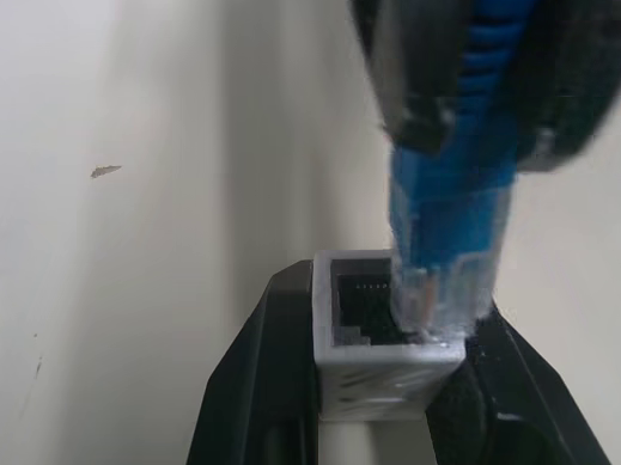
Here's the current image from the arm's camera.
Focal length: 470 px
<question>Give the pixel coordinates of the coupler. It may not be in the frame, in which case answer "None".</question>
<answer>(378,343)</answer>
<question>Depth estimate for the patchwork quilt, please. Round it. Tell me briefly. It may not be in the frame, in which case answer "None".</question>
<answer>None</answer>
